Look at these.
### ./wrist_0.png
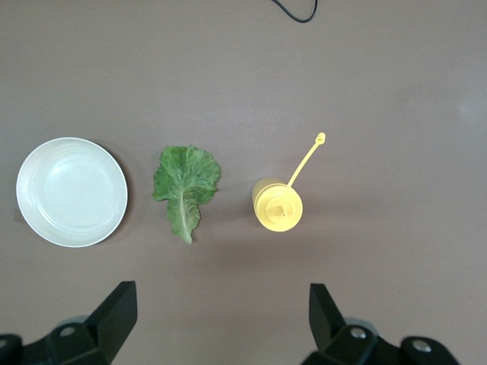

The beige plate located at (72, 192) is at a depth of 54.0 cm.
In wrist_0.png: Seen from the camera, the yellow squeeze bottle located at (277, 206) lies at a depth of 37.9 cm.
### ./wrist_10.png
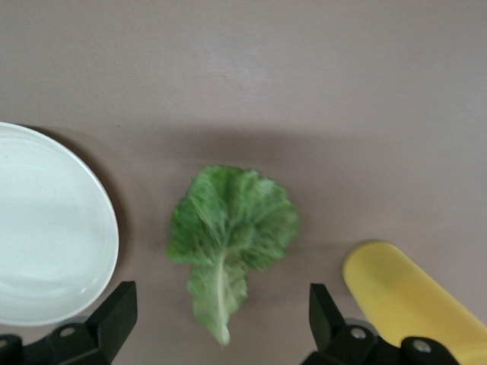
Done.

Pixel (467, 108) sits 26.8 cm from the camera.
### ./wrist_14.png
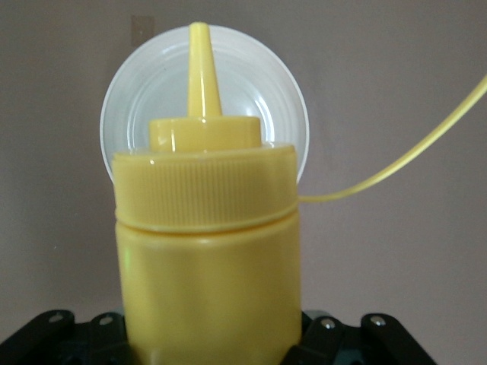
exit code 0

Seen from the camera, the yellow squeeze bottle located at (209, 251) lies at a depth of 7.2 cm.
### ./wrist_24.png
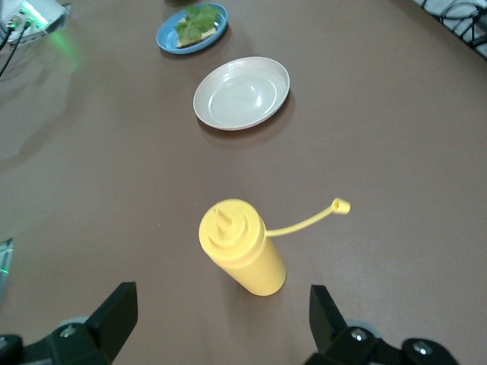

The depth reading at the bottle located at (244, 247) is 26.0 cm.
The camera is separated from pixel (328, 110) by 52.9 cm.
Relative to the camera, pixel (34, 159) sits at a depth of 68.1 cm.
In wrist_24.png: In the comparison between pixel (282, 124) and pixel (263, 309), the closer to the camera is pixel (263, 309).
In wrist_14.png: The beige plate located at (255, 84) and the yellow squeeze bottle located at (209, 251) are 23.6 cm apart.
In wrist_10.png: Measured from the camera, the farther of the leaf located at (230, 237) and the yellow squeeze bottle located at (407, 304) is the leaf.
